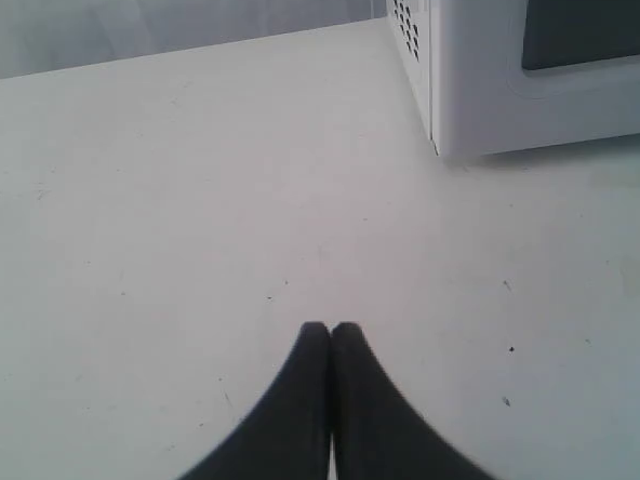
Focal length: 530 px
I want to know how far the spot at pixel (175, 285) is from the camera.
Approximately 37.5 centimeters

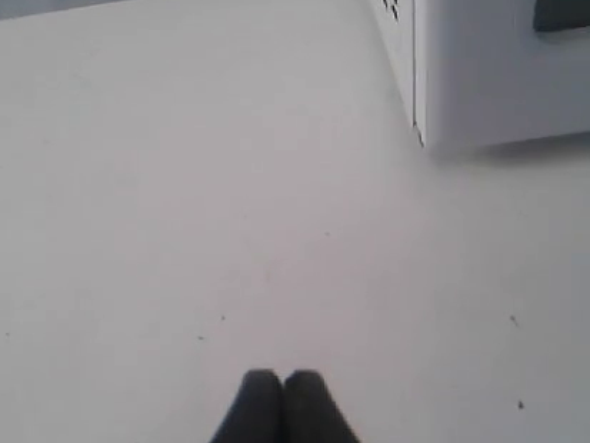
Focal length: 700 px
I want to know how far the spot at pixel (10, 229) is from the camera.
Approximately 44.6 centimeters

